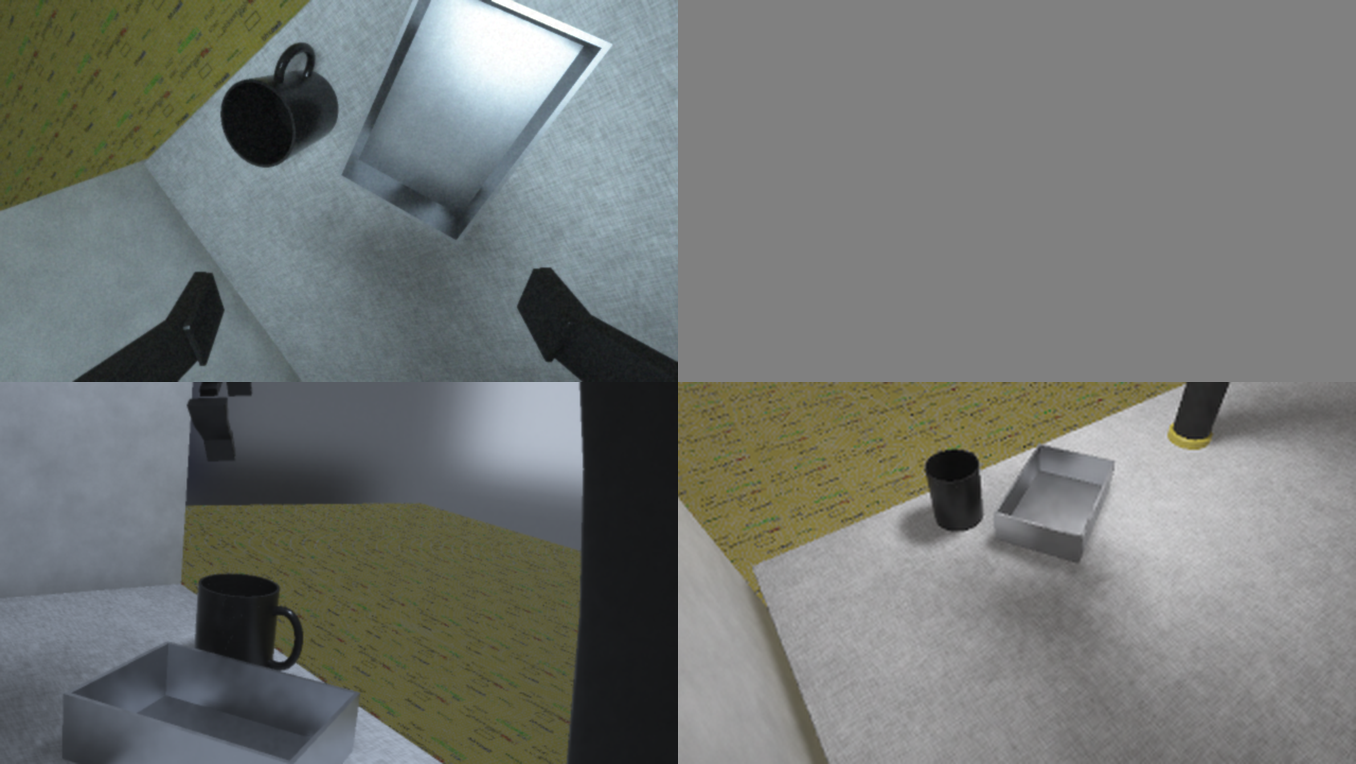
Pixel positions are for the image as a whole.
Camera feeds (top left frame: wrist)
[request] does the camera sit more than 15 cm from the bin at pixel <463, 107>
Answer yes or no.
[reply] Yes
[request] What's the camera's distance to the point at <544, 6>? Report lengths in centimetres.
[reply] 30
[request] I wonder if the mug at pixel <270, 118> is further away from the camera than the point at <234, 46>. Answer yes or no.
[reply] No
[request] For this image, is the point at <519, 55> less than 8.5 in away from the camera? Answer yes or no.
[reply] No
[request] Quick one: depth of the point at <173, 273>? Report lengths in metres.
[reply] 0.58
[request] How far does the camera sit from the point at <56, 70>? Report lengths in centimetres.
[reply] 170
